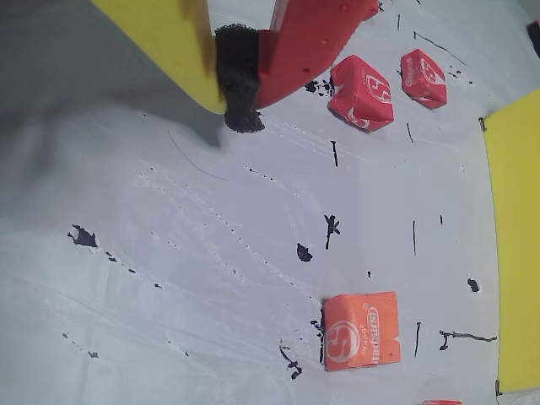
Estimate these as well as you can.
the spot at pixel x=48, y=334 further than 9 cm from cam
Yes
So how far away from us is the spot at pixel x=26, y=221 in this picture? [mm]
187 mm
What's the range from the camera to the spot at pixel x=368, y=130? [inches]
14.3 in
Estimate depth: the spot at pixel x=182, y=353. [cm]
21.2 cm
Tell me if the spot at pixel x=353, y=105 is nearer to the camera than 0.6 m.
Yes
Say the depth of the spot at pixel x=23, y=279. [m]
0.179 m
